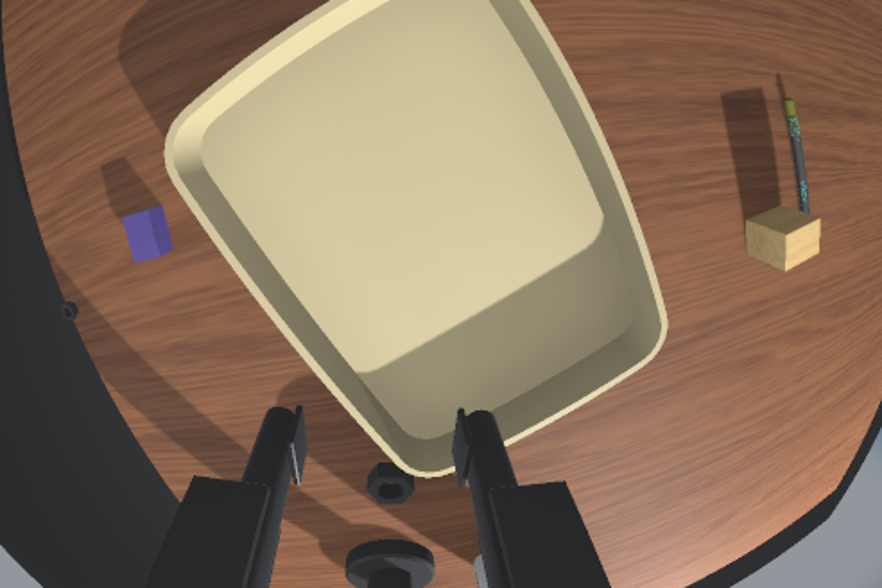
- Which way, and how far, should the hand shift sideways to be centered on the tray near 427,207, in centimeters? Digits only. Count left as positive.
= -2.6
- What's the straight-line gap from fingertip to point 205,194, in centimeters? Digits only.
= 15.5
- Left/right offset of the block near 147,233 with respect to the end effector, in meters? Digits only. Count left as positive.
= 0.140
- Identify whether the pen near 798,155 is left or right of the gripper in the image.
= right
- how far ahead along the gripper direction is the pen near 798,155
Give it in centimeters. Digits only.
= 11.7
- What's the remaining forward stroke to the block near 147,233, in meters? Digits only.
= 0.110
